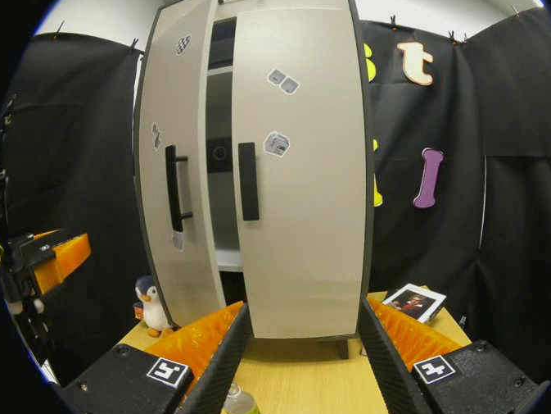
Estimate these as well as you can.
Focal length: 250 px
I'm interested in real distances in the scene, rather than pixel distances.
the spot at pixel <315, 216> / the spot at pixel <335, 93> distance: 26.7cm.
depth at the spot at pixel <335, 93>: 40.5cm.
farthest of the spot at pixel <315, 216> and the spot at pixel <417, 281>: The spot at pixel <417, 281>.
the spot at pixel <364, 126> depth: 41.9cm.
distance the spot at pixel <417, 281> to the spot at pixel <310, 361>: 77.2cm.
